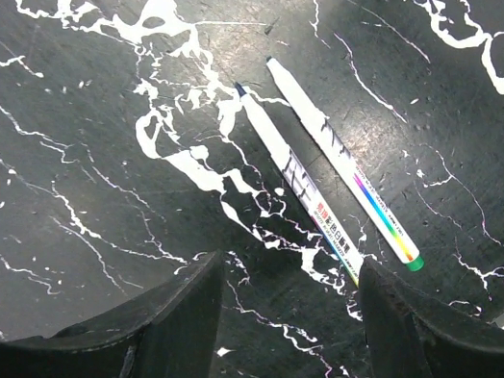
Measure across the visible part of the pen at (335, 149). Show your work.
Physical size ≈ 12.9 cm
Endpoints: (269, 57), (421, 269)
Apparent size = sqrt((421 - 269)^2 + (269 - 57)^2) = 261 px
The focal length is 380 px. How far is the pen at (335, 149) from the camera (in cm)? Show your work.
Distance = focal length * physical size / apparent size = 380 * 12.9 / 261 = 18.8 cm
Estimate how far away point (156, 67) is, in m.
0.169
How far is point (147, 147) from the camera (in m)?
0.178
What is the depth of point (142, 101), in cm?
17.2
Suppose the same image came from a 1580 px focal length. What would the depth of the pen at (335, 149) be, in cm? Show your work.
Distance = focal length * physical size / apparent size = 1580 * 12.9 / 261 = 78.1 cm
